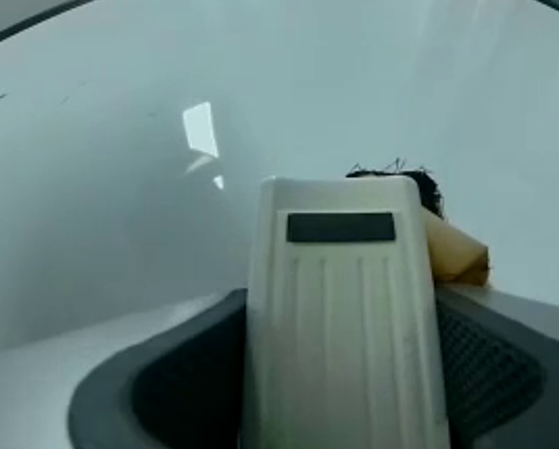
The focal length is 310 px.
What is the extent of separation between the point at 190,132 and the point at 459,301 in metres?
0.146

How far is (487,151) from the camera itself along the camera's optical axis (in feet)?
0.474

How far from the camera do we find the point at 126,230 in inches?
5.37

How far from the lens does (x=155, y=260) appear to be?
13.0 cm

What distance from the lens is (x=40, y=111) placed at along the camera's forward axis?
7.08 inches

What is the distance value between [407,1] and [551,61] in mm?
151

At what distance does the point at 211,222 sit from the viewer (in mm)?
136

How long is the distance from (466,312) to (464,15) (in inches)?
11.76

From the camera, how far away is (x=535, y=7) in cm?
24.0

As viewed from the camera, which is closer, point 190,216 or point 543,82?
point 190,216

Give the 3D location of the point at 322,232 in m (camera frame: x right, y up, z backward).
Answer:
(0.012, -0.003, -0.093)

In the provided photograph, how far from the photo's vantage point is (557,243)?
116mm

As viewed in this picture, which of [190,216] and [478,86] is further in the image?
[478,86]

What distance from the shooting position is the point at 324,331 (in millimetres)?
84

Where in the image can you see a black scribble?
[430, 193]

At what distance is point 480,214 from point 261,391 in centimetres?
11.7

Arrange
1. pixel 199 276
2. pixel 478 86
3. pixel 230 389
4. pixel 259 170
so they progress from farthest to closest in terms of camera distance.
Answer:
pixel 478 86 → pixel 259 170 → pixel 199 276 → pixel 230 389

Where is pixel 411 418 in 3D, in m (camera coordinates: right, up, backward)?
(0.031, -0.050, -0.071)
